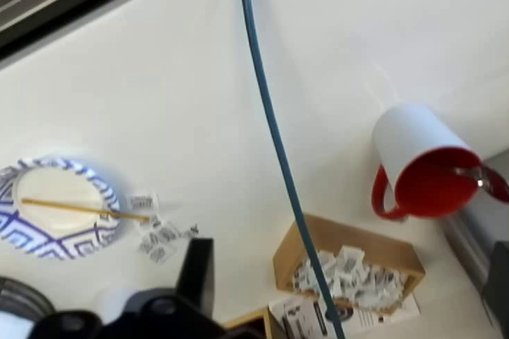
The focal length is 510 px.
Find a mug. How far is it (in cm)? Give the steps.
Pixel: (424, 153)
Edges: (381, 161), (480, 164)
Span in pixels = sqrt((480 - 381)^2 + (164 - 161)^2) = 99 px
Real span ≈ 9.9 cm
Distance = focal length * real span / span in pixels = 510 * 9.9 / 99 = 51.0 cm
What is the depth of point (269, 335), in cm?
76.2
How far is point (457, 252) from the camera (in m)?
0.66
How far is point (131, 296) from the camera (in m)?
0.71
